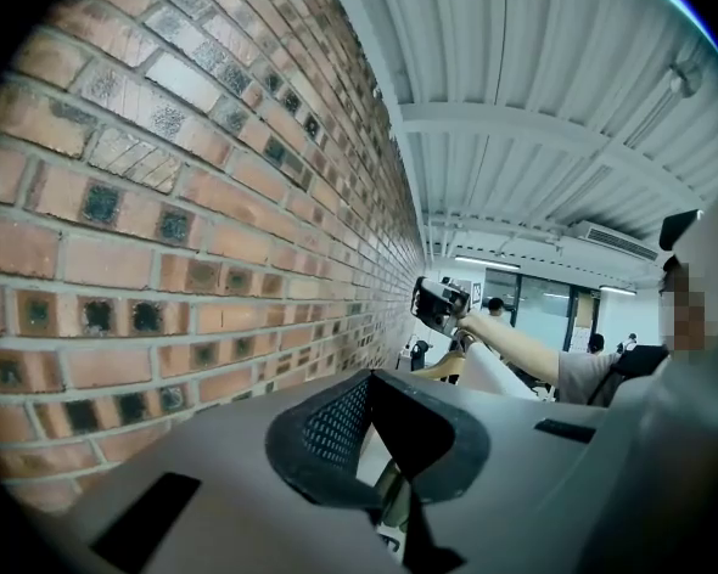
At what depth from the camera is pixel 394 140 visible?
2.685 ft

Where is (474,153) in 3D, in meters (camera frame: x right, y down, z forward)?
(0.977, -1.148, 1.191)

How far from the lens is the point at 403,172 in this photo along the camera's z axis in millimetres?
1065

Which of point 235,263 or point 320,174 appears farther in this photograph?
point 320,174

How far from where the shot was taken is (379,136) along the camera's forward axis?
0.635 metres

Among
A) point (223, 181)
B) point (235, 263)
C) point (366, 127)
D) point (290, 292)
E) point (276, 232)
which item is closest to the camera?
point (223, 181)

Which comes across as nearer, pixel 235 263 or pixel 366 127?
pixel 235 263

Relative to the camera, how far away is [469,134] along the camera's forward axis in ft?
3.319

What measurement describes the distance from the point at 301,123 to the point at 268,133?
0.096m

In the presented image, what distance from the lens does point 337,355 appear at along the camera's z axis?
0.674 meters

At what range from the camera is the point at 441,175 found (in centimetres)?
163.4

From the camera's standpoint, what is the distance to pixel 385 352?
4.838 feet

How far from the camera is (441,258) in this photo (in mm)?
3792

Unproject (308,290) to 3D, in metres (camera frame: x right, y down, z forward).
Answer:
(-0.127, 0.008, 0.455)

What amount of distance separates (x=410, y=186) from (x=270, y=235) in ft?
4.489

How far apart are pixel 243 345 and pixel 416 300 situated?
374mm

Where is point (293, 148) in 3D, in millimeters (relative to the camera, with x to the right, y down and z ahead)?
(-134, -276, 307)

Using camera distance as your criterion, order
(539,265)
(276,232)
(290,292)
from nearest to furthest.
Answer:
1. (276,232)
2. (290,292)
3. (539,265)

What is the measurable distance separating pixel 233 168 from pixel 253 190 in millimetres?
50

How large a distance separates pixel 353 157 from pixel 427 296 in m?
0.479

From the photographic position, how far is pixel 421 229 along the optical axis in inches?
90.34

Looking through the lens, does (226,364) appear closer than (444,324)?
Yes

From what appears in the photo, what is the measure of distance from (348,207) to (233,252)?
0.388 metres
